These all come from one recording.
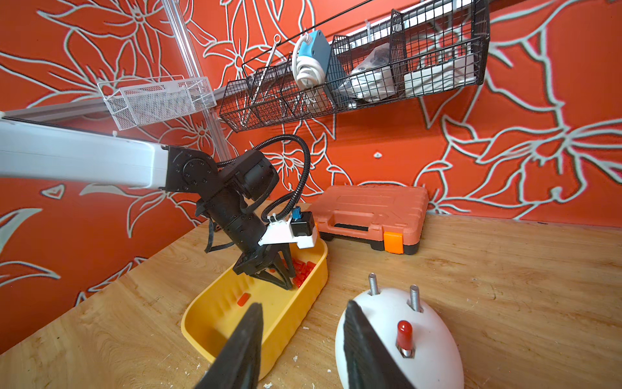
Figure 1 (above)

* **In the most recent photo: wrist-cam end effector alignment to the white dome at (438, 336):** right by 116 mm; down by 104 mm
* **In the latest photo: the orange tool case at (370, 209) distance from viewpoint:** 496 mm
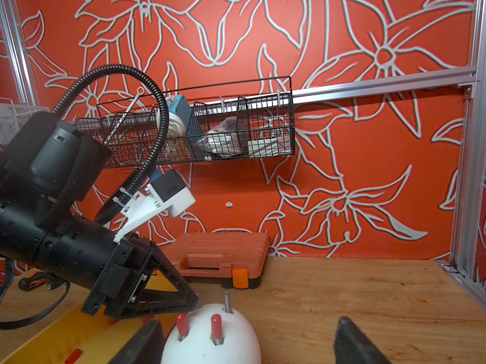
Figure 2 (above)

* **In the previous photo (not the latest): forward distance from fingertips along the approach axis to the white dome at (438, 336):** 55 mm
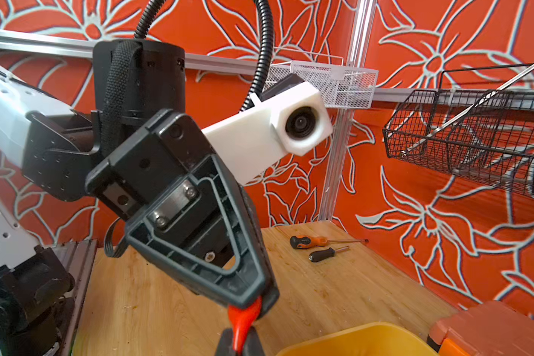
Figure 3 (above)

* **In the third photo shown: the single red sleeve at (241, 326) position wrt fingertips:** left by 0 mm; up by 7 mm; forward by 1 mm
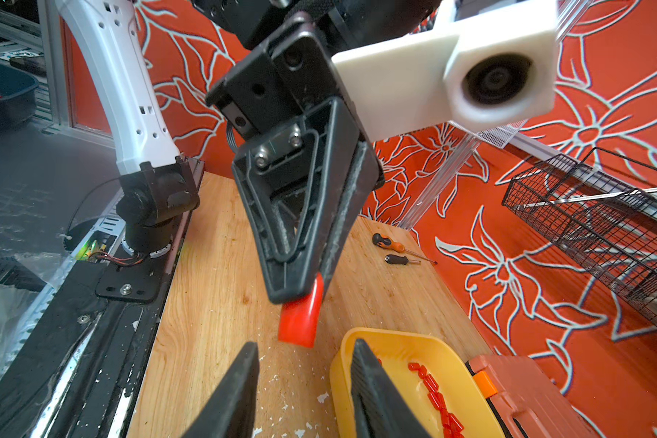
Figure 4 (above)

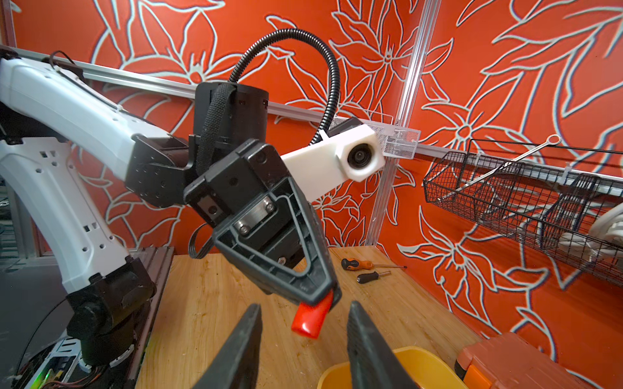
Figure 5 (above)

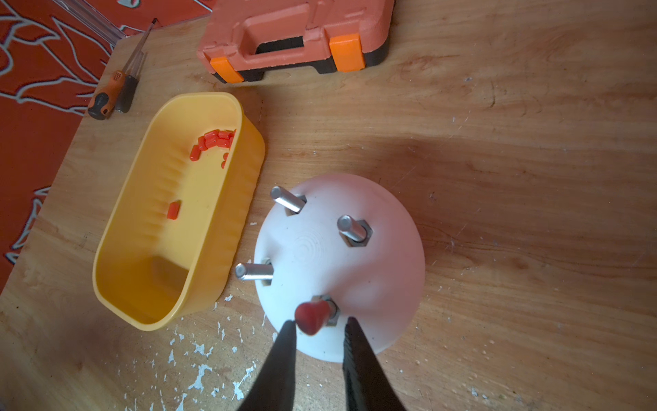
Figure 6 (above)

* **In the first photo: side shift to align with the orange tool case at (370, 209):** right by 148 mm
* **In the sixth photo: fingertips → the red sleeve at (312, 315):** 16 mm
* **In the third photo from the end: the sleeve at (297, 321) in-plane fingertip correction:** left by 3 mm; up by 25 mm
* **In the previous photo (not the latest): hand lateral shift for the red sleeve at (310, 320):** right by 2 mm
